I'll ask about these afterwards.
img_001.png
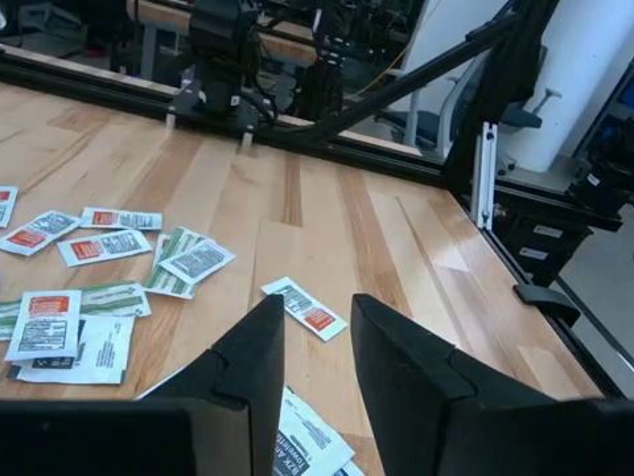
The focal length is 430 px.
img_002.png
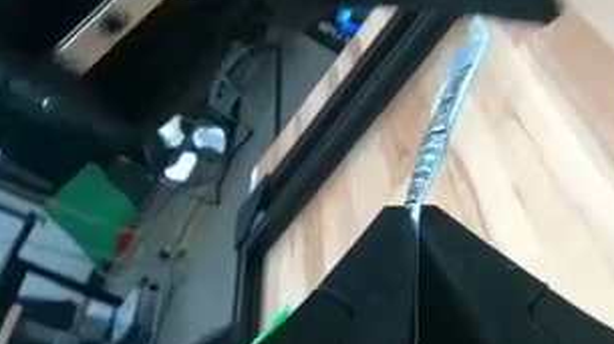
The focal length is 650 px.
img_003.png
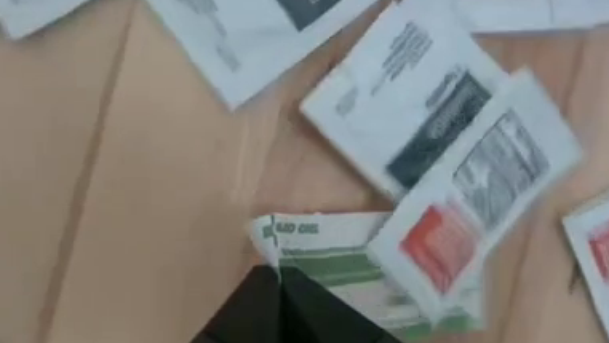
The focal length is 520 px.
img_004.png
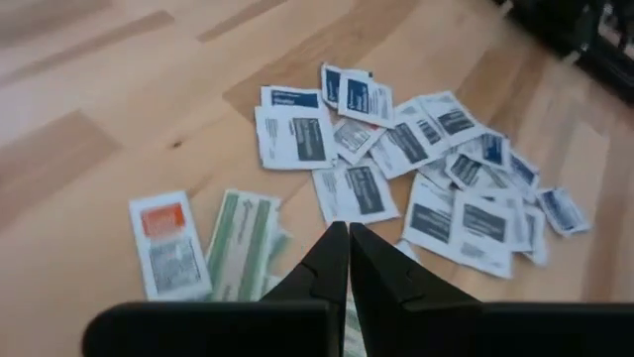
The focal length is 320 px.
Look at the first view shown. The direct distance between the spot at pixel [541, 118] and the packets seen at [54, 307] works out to 4152 mm.
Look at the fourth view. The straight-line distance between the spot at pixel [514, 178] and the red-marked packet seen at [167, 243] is 285 mm.
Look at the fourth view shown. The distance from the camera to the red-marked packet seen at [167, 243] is 179 mm.
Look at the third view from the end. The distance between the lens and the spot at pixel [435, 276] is 84 mm.
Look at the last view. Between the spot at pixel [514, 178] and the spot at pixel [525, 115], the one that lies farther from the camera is the spot at pixel [525, 115].
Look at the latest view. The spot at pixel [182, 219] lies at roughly 188 mm from the camera.
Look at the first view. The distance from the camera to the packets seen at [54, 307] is 248 mm.
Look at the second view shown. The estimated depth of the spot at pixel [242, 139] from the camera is 4448 mm.
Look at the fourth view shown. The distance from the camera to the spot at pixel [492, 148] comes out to 297 mm.
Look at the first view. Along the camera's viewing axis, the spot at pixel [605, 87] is 3720 mm out.
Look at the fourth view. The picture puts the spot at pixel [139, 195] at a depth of 187 mm.
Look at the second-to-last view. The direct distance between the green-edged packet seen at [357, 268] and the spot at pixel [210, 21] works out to 76 mm.
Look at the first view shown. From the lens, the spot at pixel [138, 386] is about 221 mm away.
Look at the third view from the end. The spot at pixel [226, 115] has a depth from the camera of 4854 mm.
